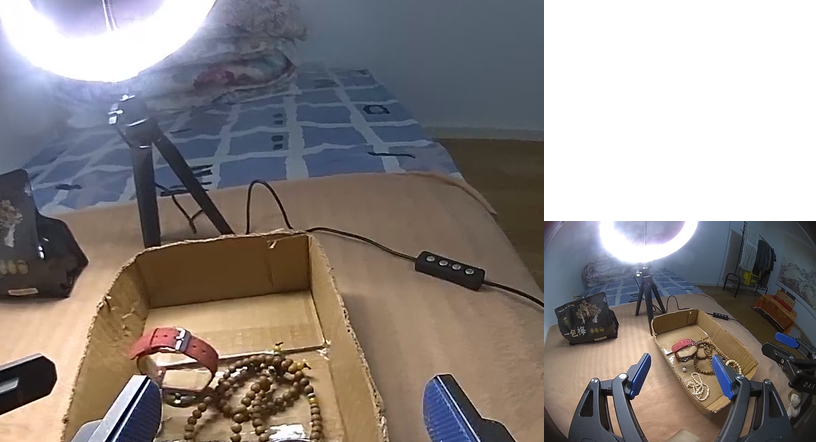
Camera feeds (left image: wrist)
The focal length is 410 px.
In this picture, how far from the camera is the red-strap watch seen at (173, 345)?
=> 0.256 metres
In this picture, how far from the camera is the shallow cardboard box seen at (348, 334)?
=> 0.247 metres
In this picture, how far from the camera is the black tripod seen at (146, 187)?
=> 0.381 metres
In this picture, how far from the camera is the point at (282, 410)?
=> 0.262 metres
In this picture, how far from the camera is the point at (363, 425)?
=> 0.209 metres
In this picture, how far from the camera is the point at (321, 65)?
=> 1.523 metres
